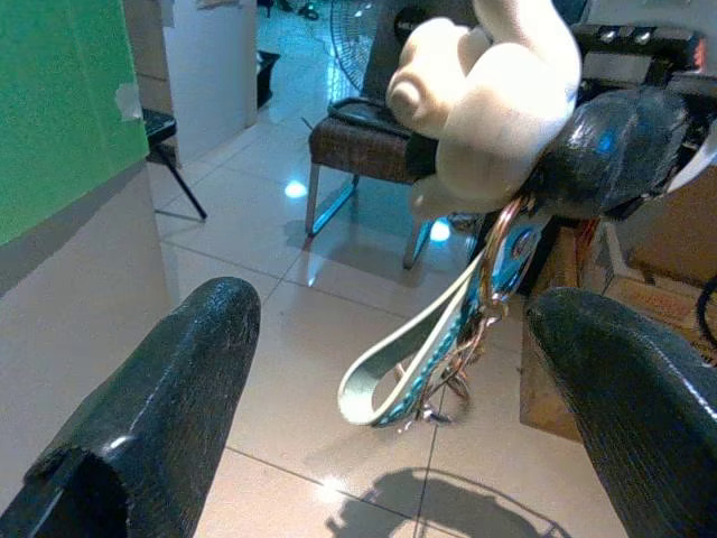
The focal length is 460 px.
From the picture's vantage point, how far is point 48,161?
47.2 cm

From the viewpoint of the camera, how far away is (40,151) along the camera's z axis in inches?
18.09

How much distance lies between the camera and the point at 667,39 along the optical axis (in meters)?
0.134

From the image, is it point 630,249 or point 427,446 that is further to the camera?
point 427,446

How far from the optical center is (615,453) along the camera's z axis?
0.243 feet

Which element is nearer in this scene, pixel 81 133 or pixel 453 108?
pixel 453 108

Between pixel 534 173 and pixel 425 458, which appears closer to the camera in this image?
pixel 534 173

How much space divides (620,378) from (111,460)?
76 millimetres

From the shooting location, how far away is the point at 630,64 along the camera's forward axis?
140 mm

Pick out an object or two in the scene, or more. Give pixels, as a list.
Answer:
- keys (471,337)

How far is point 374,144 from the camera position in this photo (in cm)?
114.2

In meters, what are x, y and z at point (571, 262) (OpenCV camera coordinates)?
(0.493, -0.011, 1.055)

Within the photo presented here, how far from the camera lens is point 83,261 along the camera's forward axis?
0.571 meters

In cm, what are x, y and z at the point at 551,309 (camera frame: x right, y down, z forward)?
(4.0, 0.9, 9.4)

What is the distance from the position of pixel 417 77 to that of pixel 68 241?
56.1cm

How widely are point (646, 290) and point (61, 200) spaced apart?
2.843 ft

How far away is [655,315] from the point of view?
31.42 inches

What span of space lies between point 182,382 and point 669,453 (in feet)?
0.229
